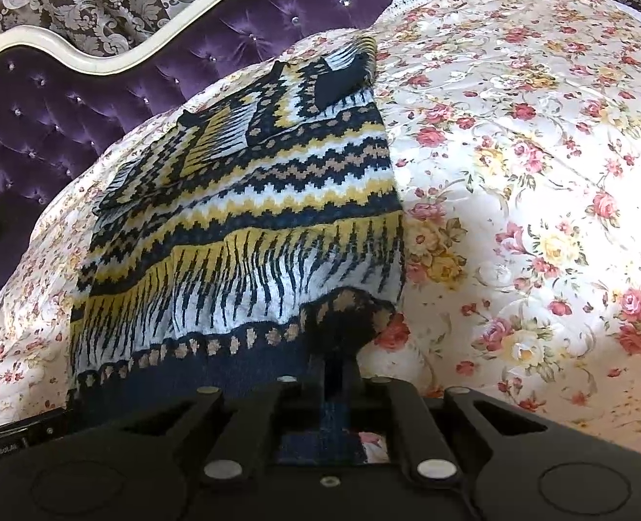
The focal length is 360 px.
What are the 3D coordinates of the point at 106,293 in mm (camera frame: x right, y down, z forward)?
(-197, 27, 290)

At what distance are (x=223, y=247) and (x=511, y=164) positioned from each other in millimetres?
212

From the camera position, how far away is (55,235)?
1.672 feet

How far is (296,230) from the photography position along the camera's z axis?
244mm

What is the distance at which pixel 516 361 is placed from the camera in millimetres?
161

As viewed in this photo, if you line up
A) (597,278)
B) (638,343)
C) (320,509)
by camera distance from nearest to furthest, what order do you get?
(320,509), (638,343), (597,278)

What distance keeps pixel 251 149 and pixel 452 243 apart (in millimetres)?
216

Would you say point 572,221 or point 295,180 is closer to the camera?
point 572,221

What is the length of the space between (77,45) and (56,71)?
0.250 feet

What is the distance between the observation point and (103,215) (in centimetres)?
42.4

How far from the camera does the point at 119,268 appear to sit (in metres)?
0.307

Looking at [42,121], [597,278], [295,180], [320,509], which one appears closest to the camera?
[320,509]

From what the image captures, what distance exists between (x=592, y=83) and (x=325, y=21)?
1.561ft

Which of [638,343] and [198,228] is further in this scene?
[198,228]

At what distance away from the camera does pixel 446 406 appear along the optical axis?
0.080 m

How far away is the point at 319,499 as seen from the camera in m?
0.049

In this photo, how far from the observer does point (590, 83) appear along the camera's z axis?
0.220m

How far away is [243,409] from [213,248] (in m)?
0.203

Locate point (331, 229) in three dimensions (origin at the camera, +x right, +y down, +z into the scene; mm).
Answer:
(7, -20, 234)

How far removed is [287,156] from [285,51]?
0.364 m

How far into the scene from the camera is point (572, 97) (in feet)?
0.716

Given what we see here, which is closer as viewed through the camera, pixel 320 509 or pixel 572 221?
pixel 320 509

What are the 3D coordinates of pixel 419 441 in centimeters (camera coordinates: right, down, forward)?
(1.9, 3.5, 6.2)
